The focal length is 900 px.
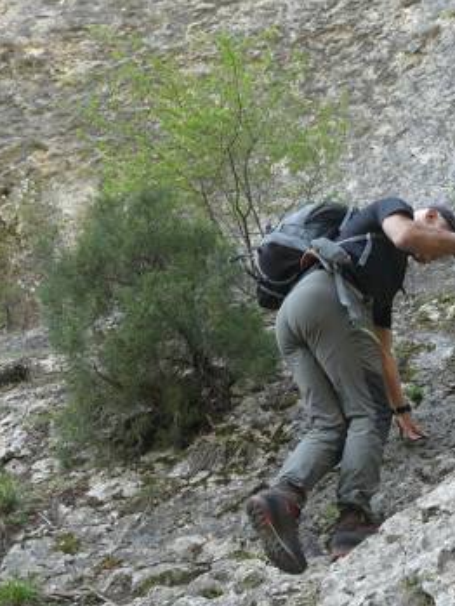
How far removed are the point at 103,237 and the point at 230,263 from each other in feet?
3.11

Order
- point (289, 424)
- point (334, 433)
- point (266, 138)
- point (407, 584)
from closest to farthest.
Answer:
point (407, 584) → point (334, 433) → point (289, 424) → point (266, 138)

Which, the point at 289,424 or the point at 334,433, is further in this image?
the point at 289,424

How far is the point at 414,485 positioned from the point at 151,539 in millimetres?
1534

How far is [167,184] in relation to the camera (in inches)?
346

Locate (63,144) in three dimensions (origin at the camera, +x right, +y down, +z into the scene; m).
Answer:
(-2.74, -2.59, 15.86)

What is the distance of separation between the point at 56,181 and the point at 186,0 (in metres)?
4.34

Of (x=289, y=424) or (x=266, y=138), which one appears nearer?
(x=289, y=424)

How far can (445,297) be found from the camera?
294 inches

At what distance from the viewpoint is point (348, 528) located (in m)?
4.20

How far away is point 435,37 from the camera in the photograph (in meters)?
14.3

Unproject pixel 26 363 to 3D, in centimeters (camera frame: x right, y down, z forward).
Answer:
(-189, 59, 860)

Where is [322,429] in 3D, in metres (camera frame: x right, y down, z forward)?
(0.48, 0.65, 4.54)

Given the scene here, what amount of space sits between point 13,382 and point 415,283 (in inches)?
149

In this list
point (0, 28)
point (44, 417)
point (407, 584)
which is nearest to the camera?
point (407, 584)

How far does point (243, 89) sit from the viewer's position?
9.78 meters

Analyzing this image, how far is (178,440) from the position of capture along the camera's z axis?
20.0 feet

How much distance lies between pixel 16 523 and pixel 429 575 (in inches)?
124

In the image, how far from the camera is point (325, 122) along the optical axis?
11033 mm

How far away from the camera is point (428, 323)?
7010mm

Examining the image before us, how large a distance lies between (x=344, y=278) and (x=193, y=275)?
198 cm

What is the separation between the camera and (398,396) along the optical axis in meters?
5.22

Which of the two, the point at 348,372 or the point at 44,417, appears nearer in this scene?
the point at 348,372
